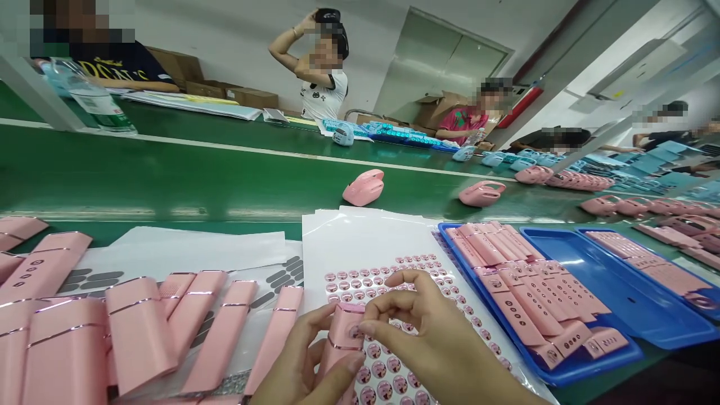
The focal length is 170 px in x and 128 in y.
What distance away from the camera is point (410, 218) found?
0.468 meters

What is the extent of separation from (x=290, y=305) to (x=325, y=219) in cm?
21.1

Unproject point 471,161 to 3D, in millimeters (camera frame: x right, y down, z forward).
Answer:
(849, -418, 1259)

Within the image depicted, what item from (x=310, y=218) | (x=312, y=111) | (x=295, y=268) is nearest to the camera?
(x=295, y=268)

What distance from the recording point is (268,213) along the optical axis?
1.249 feet

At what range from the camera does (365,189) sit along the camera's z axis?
42.5cm

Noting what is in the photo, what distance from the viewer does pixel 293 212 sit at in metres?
0.414

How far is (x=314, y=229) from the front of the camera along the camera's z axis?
36.2 cm

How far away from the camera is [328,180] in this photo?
1.482 m

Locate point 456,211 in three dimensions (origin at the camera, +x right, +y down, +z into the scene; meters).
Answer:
(0.399, 0.032, 0.674)

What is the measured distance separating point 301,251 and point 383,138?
110.1 centimetres

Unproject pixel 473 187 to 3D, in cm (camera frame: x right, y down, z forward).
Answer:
(39.4, -7.8, 57.3)

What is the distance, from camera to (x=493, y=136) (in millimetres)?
2987

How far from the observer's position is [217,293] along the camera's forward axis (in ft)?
0.761

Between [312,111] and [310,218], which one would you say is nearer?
[310,218]

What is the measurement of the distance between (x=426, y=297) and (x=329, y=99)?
57.56 inches

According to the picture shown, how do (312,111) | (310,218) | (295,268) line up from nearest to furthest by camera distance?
(295,268)
(310,218)
(312,111)

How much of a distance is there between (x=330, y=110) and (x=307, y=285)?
1.420m

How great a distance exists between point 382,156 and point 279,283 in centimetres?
109.9

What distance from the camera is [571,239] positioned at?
581mm

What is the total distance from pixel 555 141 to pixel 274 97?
3.065 meters

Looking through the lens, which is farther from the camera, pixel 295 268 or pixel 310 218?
pixel 310 218
